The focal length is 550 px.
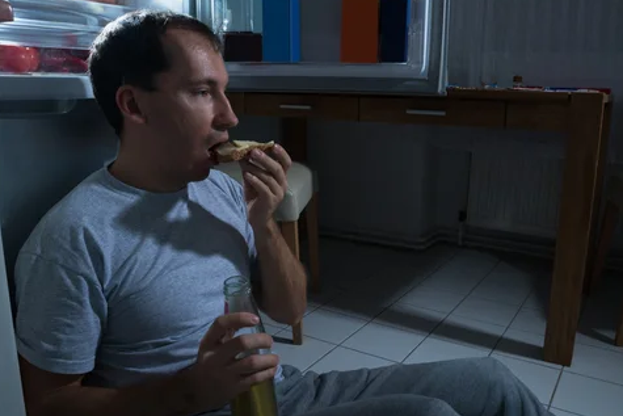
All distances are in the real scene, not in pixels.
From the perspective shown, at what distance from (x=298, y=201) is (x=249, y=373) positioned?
1.03m

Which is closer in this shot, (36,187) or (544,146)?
(36,187)

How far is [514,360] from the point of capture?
1518mm

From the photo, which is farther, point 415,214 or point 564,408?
point 415,214

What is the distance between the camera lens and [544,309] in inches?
73.2

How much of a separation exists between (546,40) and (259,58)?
47.2 inches

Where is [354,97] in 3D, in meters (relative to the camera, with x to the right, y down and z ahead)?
(0.13, -0.32, 1.62)

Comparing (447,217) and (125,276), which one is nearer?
(125,276)

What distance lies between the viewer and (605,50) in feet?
6.48

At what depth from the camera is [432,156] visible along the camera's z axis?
98.4 inches

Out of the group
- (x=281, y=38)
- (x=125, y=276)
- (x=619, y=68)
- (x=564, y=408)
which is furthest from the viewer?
(x=619, y=68)

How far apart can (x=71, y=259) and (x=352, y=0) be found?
1136 mm

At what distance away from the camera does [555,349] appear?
58.9 inches

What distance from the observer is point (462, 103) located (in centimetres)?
147

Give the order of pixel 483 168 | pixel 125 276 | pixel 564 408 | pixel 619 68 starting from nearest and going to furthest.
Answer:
1. pixel 125 276
2. pixel 564 408
3. pixel 619 68
4. pixel 483 168

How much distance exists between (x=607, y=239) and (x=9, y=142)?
186 cm

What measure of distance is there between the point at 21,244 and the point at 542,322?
1.56 metres

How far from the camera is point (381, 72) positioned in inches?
54.5

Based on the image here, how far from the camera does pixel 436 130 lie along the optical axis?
7.33 feet

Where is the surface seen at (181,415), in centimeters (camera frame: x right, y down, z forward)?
(-15, 24, 63)

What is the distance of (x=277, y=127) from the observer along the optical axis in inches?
105

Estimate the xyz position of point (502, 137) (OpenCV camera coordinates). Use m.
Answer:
(0.73, -0.27, 2.07)

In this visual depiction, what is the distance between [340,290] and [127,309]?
143 centimetres
